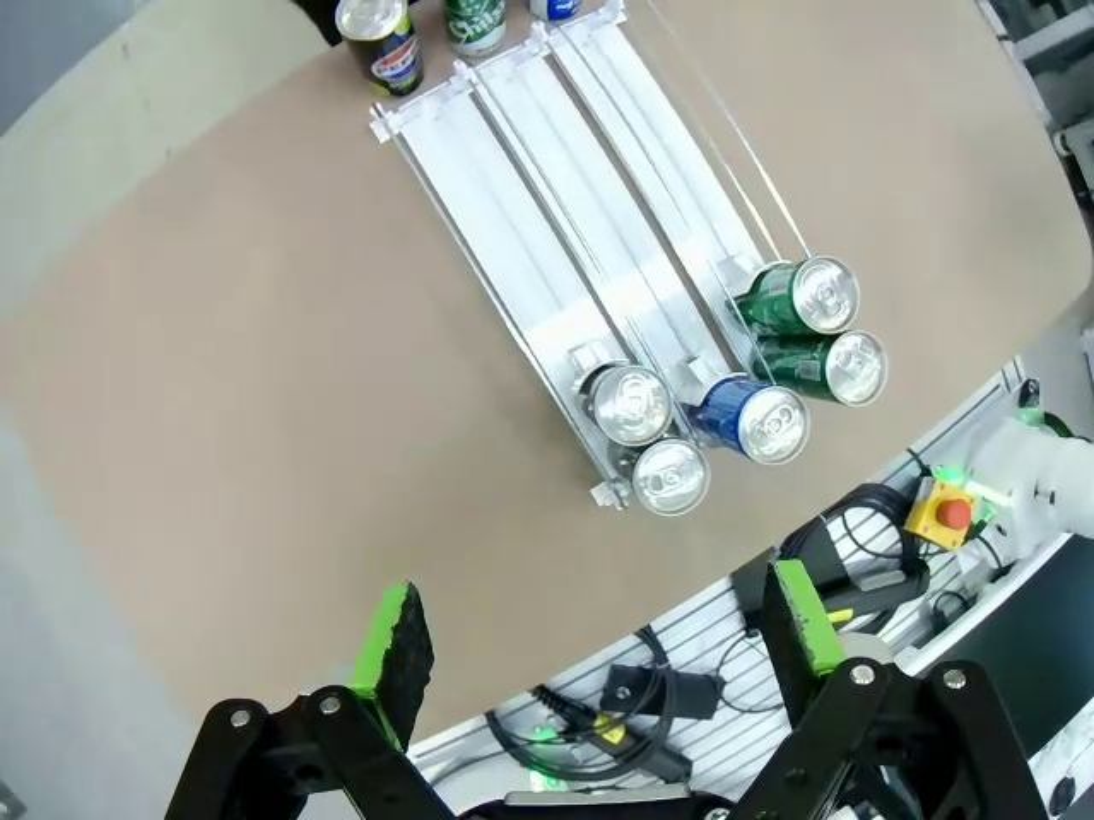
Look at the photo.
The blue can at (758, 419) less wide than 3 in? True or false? true
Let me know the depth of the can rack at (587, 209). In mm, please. 487 mm
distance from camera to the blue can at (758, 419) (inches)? 15.1 in
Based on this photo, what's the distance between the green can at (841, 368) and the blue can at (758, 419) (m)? 0.071 m
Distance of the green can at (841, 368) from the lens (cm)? 38.3 cm
